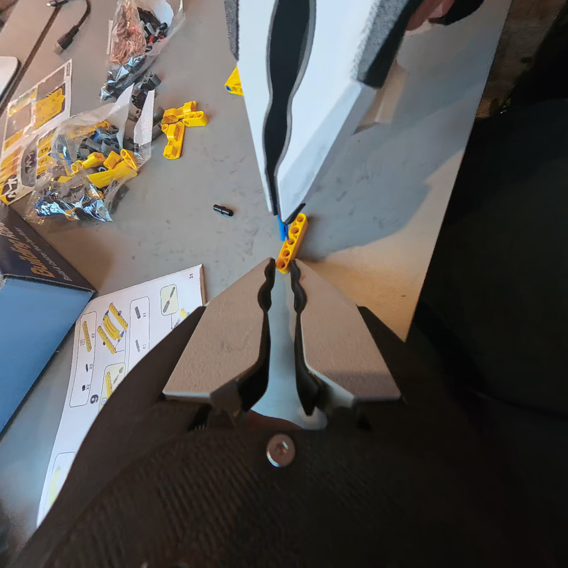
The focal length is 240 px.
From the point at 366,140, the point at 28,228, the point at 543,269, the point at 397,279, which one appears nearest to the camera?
the point at 397,279

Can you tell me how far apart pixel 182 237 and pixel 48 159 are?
241 mm

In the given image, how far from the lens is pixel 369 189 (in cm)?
15.1

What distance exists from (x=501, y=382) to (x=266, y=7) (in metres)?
0.29

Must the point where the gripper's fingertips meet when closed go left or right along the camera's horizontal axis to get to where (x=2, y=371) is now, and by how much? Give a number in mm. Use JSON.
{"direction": "left", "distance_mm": 206}

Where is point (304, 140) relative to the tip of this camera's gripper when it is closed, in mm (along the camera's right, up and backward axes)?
(8, 39, 62)

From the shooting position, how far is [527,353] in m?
0.19

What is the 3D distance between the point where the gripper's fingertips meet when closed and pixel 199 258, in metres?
0.07

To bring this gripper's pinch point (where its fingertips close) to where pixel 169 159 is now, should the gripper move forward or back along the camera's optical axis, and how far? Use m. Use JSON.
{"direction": "forward", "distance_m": 0.062}

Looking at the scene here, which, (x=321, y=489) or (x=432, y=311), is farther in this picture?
(x=432, y=311)

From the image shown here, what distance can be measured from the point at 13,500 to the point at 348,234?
1.035 ft

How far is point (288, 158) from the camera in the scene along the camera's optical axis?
0.321 feet

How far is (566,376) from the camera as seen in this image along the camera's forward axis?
17.0 cm

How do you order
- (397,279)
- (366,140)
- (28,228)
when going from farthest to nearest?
(28,228) > (366,140) > (397,279)

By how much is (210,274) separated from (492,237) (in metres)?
0.23

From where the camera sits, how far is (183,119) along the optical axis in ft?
0.72

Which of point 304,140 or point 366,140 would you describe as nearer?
point 304,140

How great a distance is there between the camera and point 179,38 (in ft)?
0.82

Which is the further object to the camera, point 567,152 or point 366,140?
point 567,152

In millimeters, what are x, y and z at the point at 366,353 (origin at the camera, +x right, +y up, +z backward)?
(26, -22, -76)

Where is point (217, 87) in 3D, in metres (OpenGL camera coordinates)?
(-0.060, 0.178, -0.216)

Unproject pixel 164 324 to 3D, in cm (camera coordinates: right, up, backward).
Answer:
(-8.7, -2.9, -17.5)

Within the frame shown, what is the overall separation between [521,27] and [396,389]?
1398mm

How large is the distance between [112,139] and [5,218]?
13.1cm

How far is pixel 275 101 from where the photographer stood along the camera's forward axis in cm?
9.6

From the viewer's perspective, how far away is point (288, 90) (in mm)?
100

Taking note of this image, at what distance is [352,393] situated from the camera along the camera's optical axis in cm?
6.4
